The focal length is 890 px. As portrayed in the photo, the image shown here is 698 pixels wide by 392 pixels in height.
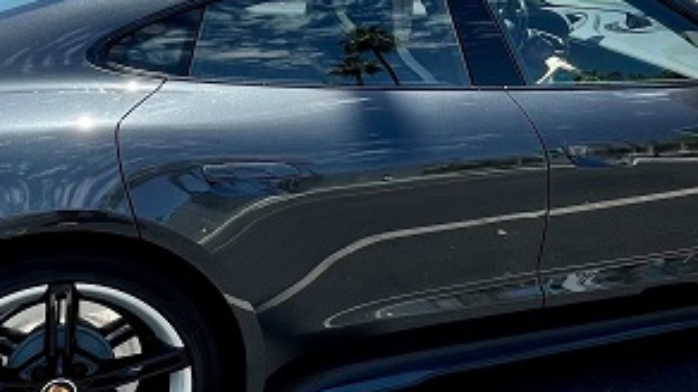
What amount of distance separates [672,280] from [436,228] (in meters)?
0.88

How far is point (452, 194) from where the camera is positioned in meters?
2.39

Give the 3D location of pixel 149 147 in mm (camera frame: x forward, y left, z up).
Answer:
(2110, 466, 119)

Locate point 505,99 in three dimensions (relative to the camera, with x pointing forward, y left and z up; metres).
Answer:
(2.48, -0.44, 0.27)

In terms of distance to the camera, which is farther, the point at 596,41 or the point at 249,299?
the point at 596,41

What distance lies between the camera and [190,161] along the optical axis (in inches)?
84.3

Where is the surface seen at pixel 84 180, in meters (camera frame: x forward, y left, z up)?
(2.05, 0.60, 0.04)

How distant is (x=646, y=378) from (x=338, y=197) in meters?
1.37

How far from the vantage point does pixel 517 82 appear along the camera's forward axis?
2532 millimetres

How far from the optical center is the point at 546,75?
2603mm

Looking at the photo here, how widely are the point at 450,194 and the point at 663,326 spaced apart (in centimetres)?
90

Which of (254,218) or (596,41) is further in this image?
(596,41)

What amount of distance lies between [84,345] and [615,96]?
1624 millimetres

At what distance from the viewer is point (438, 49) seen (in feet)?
8.23

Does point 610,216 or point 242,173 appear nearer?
point 242,173

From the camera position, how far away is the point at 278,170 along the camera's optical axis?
87.1 inches

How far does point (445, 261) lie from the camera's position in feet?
8.07

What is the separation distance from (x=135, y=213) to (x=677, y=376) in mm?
1910

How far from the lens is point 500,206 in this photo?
2.46 meters

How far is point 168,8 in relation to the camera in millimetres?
2295

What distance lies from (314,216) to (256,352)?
0.38 meters
